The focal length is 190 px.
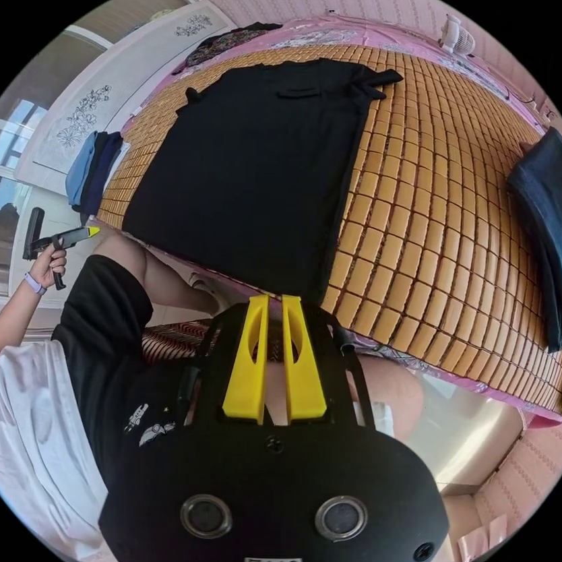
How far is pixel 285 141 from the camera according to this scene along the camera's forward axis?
224 mm

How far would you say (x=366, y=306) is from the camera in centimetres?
17.4

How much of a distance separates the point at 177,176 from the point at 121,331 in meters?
0.293

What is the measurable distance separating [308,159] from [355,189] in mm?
70

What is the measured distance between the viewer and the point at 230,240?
0.751ft

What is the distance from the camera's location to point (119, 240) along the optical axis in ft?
1.165

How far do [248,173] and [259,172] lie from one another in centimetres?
1.7

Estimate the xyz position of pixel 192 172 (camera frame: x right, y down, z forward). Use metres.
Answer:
(-0.150, -0.190, 0.274)

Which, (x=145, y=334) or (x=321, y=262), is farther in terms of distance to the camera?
(x=145, y=334)

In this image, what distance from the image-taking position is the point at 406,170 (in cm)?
17.6

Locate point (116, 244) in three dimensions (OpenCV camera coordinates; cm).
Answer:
(-39.6, -9.5, 34.6)

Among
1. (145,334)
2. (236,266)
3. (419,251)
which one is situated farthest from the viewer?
(145,334)

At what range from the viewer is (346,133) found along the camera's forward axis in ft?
0.651

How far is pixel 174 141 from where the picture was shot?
0.319m

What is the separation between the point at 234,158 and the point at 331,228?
0.621ft

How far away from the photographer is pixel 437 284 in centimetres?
15.3

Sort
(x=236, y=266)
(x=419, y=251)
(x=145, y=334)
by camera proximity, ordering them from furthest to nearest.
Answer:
(x=145, y=334), (x=236, y=266), (x=419, y=251)

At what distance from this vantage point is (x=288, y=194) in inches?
8.32

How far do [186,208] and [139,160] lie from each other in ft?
1.165

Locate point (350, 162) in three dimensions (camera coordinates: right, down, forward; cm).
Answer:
(8.2, -14.2, 19.2)

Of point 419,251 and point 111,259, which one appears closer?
point 419,251

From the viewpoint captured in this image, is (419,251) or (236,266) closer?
(419,251)

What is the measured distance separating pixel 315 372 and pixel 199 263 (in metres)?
0.227
